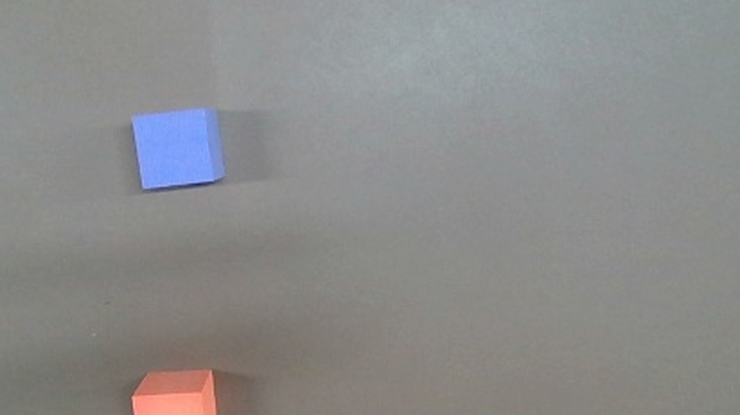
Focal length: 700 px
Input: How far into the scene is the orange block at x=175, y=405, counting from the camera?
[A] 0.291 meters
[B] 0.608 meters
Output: B
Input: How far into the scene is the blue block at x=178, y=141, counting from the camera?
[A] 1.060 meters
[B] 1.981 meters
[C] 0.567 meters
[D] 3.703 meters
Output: C
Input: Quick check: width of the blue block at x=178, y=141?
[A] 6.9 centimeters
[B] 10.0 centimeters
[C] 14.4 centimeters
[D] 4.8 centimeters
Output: A
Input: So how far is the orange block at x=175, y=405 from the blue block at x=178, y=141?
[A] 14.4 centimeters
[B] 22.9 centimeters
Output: B
